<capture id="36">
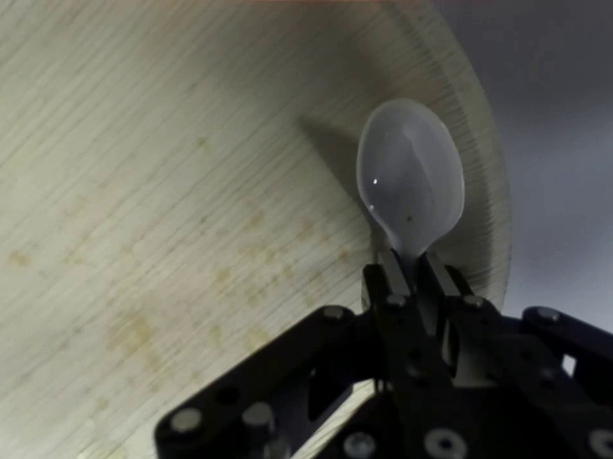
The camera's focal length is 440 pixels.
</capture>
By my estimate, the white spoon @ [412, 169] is 6.4 inches from the camera.
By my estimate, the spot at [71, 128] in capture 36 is 6.9 inches from the camera.
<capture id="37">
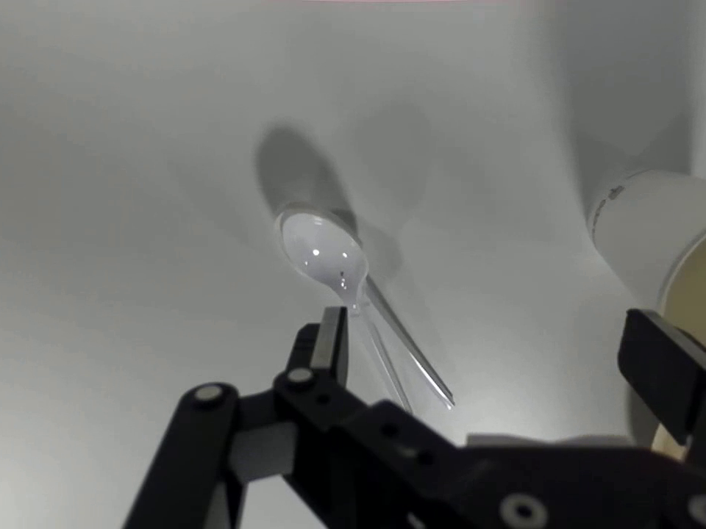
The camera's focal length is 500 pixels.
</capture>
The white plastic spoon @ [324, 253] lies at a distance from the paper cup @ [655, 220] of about 5.9 inches.
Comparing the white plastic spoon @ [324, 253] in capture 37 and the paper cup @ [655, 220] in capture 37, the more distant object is the white plastic spoon.
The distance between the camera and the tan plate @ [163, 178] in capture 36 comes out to 7.0 inches.
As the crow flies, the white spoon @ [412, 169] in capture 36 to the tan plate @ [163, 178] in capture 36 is 3.9 inches.
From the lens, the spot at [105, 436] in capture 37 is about 12.5 inches away.
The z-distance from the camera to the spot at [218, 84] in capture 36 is 6.7 inches.
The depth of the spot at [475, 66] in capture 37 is 9.0 inches.
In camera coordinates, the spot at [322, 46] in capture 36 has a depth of 6.4 inches.
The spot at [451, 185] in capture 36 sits 6.3 inches from the camera.
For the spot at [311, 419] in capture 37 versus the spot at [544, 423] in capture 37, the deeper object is the spot at [544, 423] in capture 37.
